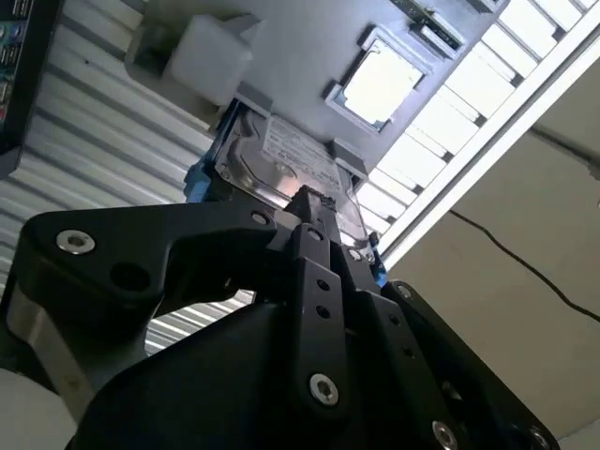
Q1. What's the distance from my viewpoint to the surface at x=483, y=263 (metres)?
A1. 1.404 metres.

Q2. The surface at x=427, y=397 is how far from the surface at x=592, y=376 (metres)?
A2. 2.304 metres.

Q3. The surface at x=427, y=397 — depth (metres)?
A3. 0.074 metres.

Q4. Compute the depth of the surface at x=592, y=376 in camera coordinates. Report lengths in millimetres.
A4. 1769 millimetres.

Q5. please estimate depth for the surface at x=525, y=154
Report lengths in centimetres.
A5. 115.9 centimetres.

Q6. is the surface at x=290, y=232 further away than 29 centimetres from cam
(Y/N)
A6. N.

